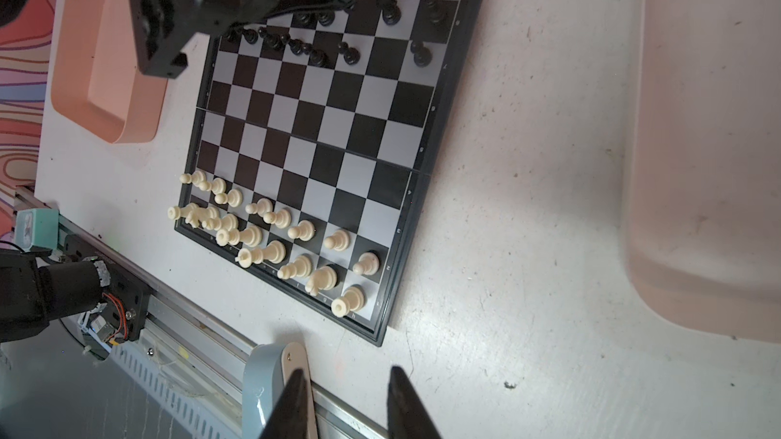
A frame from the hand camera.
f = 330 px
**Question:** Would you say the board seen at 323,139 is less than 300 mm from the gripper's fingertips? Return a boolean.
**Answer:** True

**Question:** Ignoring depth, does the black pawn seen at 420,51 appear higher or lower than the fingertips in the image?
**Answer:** Higher

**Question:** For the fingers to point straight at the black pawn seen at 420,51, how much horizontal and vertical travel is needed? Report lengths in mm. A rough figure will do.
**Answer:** 55 to the right; 73 up

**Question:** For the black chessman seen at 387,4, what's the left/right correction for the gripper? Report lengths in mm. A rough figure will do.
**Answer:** 34 to the right

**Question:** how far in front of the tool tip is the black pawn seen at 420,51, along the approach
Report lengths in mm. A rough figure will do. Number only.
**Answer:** 180

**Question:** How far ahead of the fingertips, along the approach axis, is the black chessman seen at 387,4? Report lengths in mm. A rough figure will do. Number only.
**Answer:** 202

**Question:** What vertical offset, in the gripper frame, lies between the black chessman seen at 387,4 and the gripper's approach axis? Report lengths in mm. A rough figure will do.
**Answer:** 100 up

